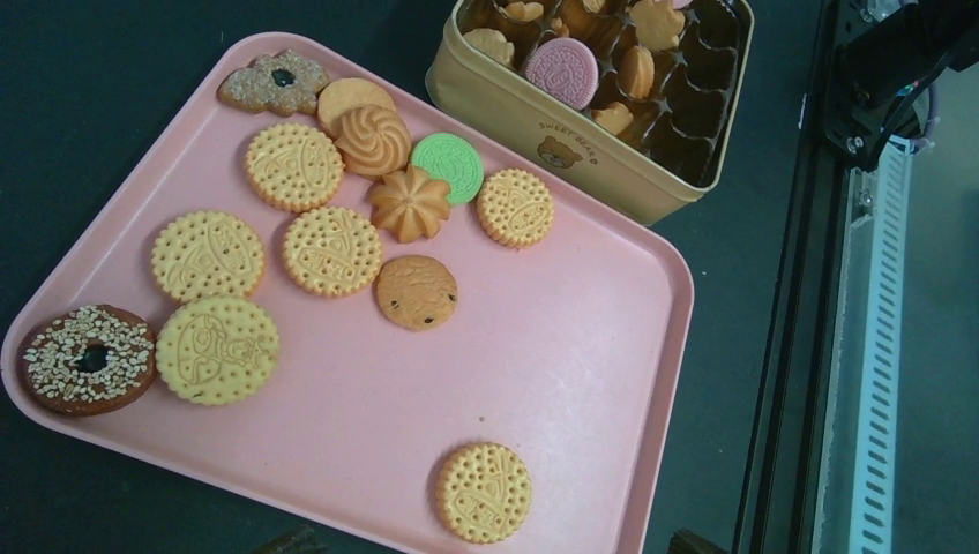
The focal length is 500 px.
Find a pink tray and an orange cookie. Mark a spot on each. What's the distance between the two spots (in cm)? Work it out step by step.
Pink tray: at (542, 375), depth: about 28.5 cm
Orange cookie: at (351, 92), depth: about 27.7 cm
Gap in the image plane: about 19.0 cm
Depth gap = 28.5 - 27.7 = 0.8 cm
Distance = sqrt(gap in the image plane^2 + depth gap^2) = sqrt(19.0^2 + 0.8^2) = 19.0 cm
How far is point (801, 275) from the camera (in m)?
0.387
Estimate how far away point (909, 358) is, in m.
0.405
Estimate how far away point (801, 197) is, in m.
0.413
